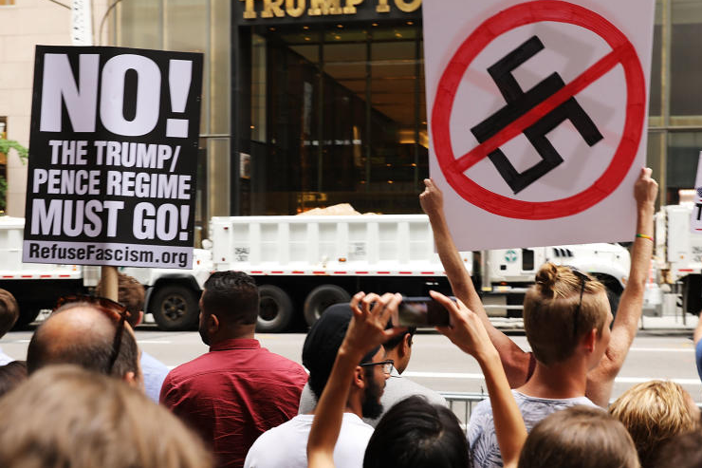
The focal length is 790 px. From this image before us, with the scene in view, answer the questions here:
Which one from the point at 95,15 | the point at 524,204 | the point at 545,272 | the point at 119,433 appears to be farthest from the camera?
the point at 95,15

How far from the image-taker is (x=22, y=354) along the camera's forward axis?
13651mm

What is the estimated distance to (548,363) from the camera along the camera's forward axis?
7.87 feet

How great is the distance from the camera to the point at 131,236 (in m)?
4.25

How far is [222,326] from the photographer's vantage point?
349 centimetres

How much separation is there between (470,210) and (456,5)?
74cm

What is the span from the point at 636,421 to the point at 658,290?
47.7ft

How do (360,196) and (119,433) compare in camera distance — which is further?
(360,196)

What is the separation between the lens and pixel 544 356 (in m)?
2.40

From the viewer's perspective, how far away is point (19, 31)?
26.2m

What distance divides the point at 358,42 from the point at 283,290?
1194 cm

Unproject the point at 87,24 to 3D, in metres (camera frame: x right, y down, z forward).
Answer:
(-2.41, -1.92, 7.35)

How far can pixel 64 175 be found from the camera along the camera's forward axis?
4282 mm

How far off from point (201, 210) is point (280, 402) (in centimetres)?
2153

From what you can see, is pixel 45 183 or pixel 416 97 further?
pixel 416 97

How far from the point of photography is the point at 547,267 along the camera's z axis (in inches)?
95.7

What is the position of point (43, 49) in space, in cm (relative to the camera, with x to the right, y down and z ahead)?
(-165, -99, 432)

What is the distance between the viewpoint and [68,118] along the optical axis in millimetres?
4317

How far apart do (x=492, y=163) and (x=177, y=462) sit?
2.13 metres

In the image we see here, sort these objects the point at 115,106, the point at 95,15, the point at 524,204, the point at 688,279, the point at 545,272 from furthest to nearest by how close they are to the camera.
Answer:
the point at 95,15 → the point at 688,279 → the point at 115,106 → the point at 524,204 → the point at 545,272

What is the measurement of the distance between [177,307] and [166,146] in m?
13.7

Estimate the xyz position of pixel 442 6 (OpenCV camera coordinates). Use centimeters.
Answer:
(33, -83, 287)

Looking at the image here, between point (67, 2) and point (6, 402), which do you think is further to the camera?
point (67, 2)
